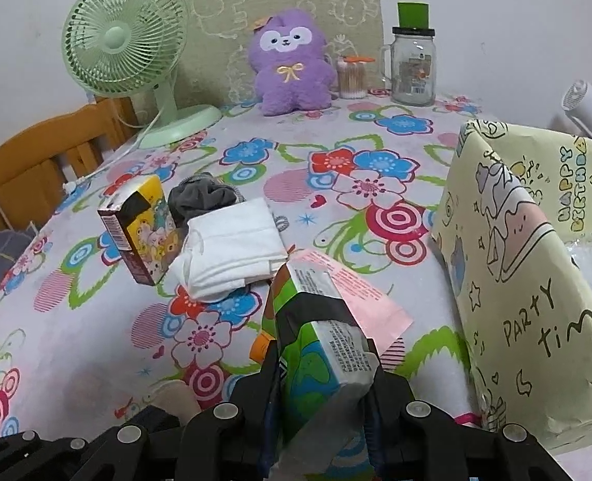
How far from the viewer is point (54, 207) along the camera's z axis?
76.4 cm

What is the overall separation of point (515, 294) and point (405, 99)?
0.487m

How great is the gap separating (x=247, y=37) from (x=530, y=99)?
65.9 centimetres

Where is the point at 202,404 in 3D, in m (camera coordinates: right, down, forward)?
(-0.053, 0.088, 0.154)

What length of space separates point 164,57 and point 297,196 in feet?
1.110

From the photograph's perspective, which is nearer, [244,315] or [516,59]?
[244,315]

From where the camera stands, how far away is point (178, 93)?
0.628 m

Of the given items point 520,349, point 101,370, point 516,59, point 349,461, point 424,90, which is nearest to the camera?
point 520,349

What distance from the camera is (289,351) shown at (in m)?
0.099

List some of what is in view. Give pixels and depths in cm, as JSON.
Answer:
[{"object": "green printed tissue pack", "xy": [318, 329], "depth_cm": 9.6}, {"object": "yellow party-print box", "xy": [531, 277], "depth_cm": 8.2}]

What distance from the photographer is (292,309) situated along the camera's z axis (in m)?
0.112

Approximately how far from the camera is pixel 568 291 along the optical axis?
6.2 centimetres

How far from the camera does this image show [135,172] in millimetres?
434

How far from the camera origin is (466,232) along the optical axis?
0.148 m

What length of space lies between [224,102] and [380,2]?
39.2 cm

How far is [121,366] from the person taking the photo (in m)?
0.179

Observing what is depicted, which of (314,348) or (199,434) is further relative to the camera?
(314,348)

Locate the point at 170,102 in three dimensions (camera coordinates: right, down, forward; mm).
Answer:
(-236, -259, 527)
